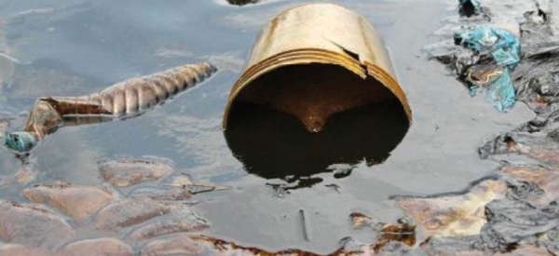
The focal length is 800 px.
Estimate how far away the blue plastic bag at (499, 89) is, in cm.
500.0
